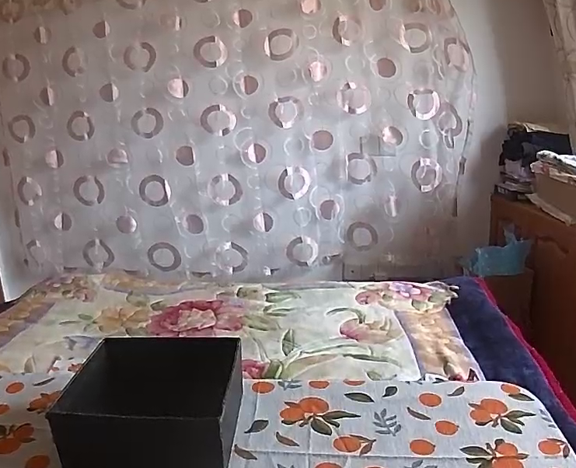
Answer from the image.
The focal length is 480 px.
Operator: Do you think pixel (347,409) or pixel (241,465) is closer to the camera?
Robot: pixel (241,465)
Operator: By how much does the camera's distance to pixel (563,242) exceed its distance to pixel (442,459) (mm)? Leave out the unit.
Robot: 1287
Operator: what is distance of pixel (550,402) to the camera
Report lengths in mm. Leave out the unit.
Robot: 859
Operator: the depth at pixel (75,156) (mm)? Leave out the unit.
Robot: 2122
Operator: depth of pixel (311,50)
Report lengths in mm. Leave out the unit.
Robot: 2075
